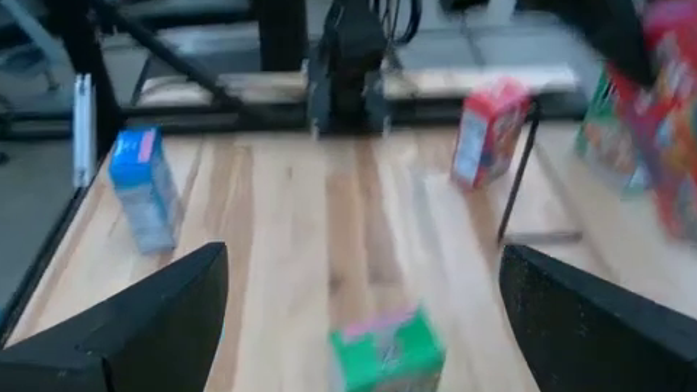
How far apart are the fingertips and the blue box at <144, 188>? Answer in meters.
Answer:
0.429 m
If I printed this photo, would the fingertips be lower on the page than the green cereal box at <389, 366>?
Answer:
no
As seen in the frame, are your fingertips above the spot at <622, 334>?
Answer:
yes
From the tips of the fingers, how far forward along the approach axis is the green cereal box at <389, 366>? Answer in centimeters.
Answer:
15.0 cm
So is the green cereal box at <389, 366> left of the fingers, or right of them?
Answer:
right
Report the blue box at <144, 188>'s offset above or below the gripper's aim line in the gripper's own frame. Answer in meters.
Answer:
down by 0.119 m
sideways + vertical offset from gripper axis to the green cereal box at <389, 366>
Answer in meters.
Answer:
right by 0.032 m and down by 0.163 m
